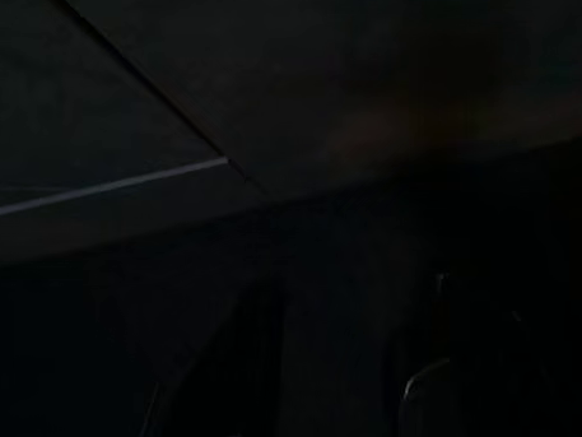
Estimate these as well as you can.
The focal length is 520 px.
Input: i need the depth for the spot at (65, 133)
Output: 235 mm
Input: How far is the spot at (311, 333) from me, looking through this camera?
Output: 591 mm
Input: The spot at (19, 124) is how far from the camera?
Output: 215 mm
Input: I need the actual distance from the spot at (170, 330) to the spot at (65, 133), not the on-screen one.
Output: 434 mm
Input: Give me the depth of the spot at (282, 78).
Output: 215 mm
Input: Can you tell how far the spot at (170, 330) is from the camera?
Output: 632 mm
